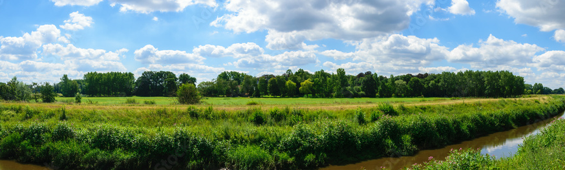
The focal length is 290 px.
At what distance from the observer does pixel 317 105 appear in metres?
34.1

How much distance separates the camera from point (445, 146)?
20.7m

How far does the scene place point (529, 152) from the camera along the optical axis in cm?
956

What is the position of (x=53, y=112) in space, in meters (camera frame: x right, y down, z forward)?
(-19.69, 2.40, 25.77)

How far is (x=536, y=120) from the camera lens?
3484 cm

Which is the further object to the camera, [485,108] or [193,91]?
[193,91]

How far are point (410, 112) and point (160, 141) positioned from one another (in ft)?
76.1

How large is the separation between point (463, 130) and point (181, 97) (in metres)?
36.4

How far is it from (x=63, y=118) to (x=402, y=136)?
26.6 m

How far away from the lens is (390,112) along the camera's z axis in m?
25.9

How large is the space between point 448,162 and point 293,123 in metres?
13.0

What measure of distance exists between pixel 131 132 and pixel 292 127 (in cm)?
1001

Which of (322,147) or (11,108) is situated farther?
(11,108)

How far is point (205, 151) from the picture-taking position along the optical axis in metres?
15.6

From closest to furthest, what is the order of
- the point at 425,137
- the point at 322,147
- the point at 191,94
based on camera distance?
the point at 322,147
the point at 425,137
the point at 191,94

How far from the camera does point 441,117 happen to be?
2225cm

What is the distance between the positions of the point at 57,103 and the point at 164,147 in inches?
1199

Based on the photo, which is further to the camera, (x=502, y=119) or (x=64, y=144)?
(x=502, y=119)

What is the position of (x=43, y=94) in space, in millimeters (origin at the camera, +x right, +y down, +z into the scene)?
(-40898, 1668, 51430)

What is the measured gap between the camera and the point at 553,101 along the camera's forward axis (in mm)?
50671

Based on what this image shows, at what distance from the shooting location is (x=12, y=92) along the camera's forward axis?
48.4m

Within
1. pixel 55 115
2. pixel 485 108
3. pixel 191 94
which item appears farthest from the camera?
pixel 191 94

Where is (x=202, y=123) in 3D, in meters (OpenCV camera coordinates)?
(-6.05, 2.91, 22.28)
